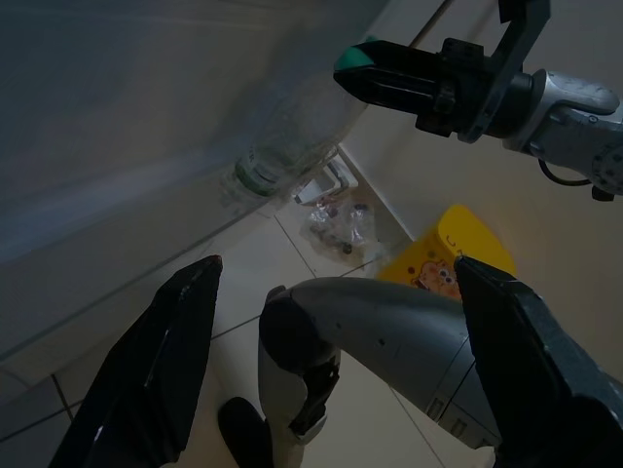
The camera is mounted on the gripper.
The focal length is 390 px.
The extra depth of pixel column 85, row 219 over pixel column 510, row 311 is 23 cm.
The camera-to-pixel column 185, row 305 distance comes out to 8 cm.
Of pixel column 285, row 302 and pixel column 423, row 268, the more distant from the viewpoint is pixel column 423, row 268.
